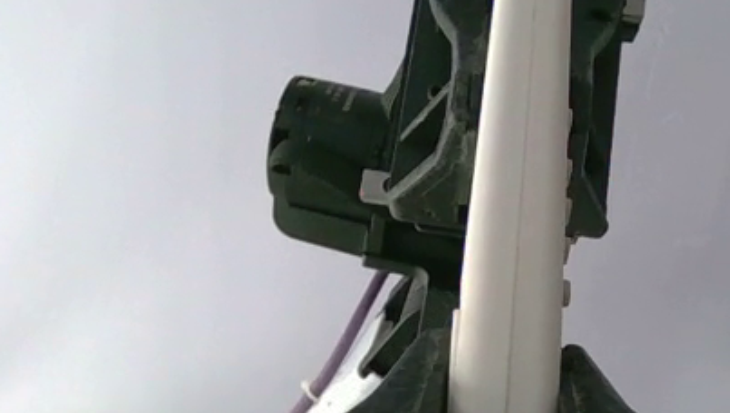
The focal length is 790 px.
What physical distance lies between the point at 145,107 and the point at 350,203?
0.497m

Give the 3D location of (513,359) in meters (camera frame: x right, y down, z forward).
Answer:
(0.022, 0.023, 0.114)

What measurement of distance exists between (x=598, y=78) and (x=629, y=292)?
528mm

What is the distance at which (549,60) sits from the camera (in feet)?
0.486

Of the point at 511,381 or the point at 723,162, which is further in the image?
the point at 723,162

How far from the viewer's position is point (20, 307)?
858 millimetres

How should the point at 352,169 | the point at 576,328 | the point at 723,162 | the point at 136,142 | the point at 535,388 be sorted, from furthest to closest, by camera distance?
1. the point at 136,142
2. the point at 576,328
3. the point at 723,162
4. the point at 352,169
5. the point at 535,388

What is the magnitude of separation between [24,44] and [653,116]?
587mm

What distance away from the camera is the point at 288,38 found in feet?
2.492

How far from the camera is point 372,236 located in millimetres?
355

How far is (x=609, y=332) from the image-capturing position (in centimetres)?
74.2

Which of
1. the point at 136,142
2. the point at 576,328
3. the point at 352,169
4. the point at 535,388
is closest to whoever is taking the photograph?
the point at 535,388

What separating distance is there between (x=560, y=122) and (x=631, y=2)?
152 mm

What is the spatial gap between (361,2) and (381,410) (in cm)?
67.2

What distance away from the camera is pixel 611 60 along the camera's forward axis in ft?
0.852

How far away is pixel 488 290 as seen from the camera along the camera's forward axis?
0.121 meters

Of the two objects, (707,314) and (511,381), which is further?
(707,314)

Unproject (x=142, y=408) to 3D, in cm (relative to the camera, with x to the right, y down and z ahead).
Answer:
(-22.4, 21.0, 85.2)

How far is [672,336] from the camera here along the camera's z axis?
73.0 centimetres

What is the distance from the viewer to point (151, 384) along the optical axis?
84.5 centimetres

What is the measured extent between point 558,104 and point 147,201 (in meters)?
0.711

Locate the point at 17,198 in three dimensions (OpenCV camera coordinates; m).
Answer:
(-0.328, -0.005, 0.838)

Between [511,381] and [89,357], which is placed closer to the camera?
[511,381]
